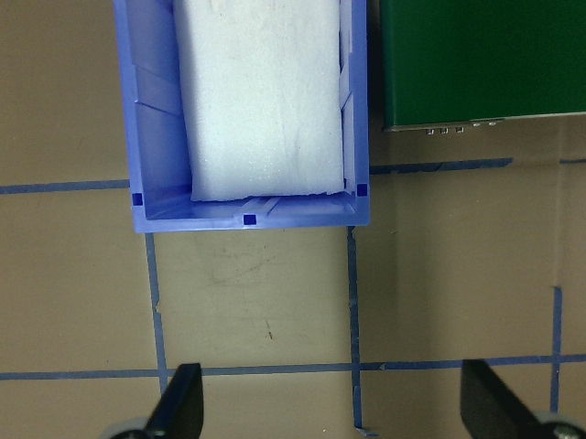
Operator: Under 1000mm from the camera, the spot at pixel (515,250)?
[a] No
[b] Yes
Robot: [b]
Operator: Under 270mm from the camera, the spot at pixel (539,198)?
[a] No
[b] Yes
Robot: [a]
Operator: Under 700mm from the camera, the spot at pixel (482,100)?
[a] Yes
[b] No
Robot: [a]
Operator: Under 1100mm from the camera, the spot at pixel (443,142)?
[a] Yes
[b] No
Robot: [a]
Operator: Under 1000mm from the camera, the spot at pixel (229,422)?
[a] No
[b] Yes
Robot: [b]
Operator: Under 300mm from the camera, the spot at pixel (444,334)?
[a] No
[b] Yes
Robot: [a]
